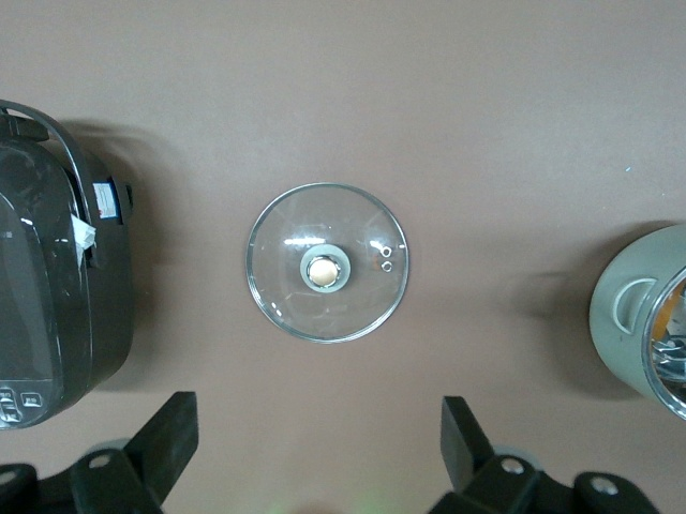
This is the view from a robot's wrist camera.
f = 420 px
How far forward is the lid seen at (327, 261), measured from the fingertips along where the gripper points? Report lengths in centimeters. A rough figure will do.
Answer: 40 centimeters
